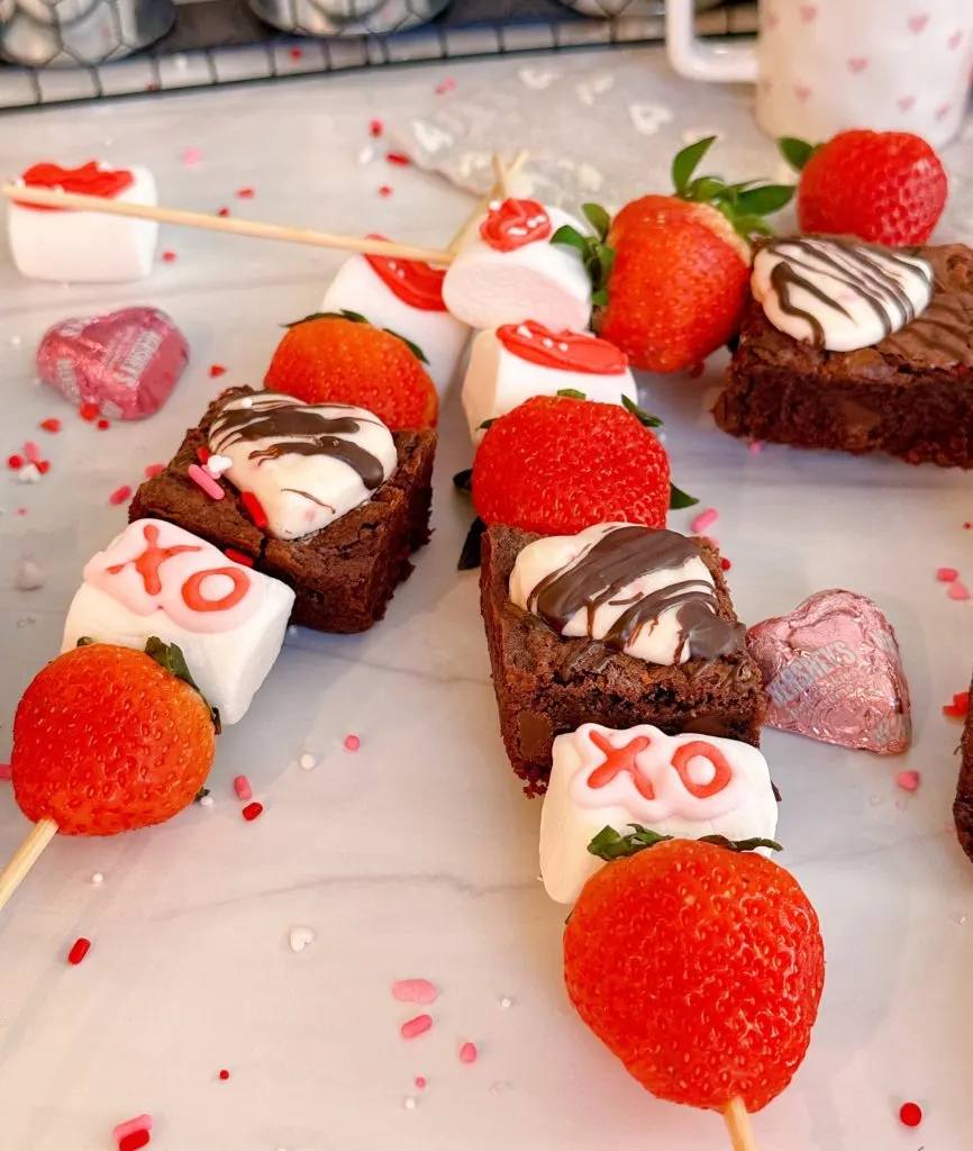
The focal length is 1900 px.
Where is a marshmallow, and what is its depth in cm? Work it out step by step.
Location: (646, 795)
Endpoints: (540, 815), (769, 771)
Apparent size = √((769 - 540)² + (815 - 771)²) = 233 px
Physical size ≈ 3.2 cm
Depth = focal length × physical size / apparent size = 1900 × 3.2 / 233 = 26.1 cm
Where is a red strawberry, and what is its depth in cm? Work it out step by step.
Location: (697, 968)
Endpoints: (605, 832), (778, 1093)
Apparent size = √((778 - 605)² + (1093 - 832)²) = 313 px
Physical size ≈ 4.0 cm
Depth = focal length × physical size / apparent size = 1900 × 4.0 / 313 = 24.3 cm
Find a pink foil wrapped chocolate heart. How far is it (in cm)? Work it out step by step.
Location: (835, 673)
Endpoints: (780, 616), (906, 750)
Apparent size = √((906 - 780)² + (750 - 616)²) = 184 px
Physical size ≈ 2.8 cm
Depth = focal length × physical size / apparent size = 1900 × 2.8 / 184 = 28.9 cm
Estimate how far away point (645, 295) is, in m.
0.322
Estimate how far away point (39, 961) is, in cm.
26.8
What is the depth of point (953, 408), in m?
0.317
